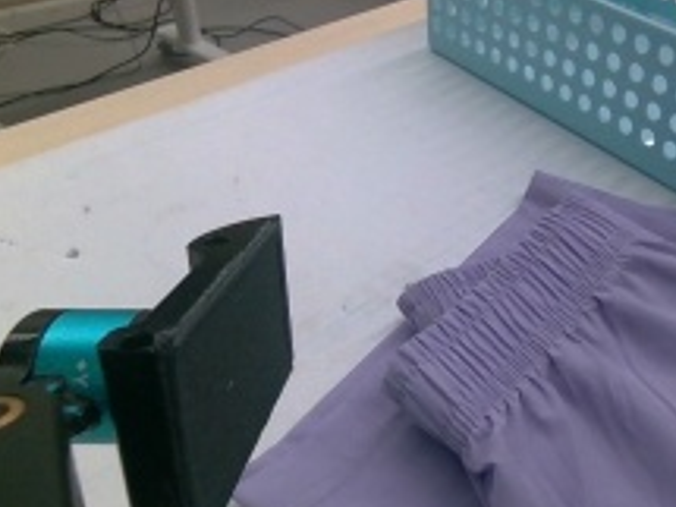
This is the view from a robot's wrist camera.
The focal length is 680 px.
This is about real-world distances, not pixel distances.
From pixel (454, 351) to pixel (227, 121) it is 24.0cm.
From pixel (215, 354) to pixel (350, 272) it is 22.6cm.
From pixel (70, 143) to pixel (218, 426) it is 35.4cm.
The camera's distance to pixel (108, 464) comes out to 24.2cm.
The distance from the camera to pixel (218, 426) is 8.3cm.
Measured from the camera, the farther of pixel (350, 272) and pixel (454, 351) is pixel (350, 272).
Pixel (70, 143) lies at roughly 40.3cm from the camera.
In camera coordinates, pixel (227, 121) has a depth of 41.5cm.
